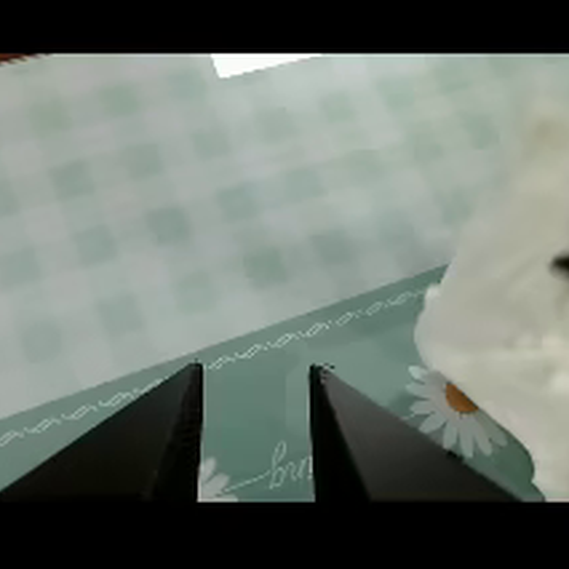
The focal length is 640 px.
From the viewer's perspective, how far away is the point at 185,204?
26.16 inches

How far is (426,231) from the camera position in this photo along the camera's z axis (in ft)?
2.306

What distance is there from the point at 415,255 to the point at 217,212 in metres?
0.215

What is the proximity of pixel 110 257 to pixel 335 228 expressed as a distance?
23.4 centimetres

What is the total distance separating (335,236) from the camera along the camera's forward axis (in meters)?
0.682

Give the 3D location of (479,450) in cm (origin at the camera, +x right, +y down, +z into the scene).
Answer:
(19.1, 16.2, 63.2)

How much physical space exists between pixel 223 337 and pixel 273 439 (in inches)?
4.29

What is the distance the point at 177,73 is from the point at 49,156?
171 mm

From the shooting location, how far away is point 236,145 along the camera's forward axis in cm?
69.7

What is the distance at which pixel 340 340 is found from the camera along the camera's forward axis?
645 millimetres

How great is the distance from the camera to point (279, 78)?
735mm

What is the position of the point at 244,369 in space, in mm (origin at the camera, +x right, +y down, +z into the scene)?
(-39, 83, 621)

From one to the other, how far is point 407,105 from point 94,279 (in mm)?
407

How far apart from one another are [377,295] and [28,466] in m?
0.373

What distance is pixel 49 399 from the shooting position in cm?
58.4

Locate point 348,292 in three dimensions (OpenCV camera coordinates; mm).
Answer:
(66, 8, 665)

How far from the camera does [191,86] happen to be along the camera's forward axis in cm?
71.0

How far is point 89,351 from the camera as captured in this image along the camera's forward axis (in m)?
0.603
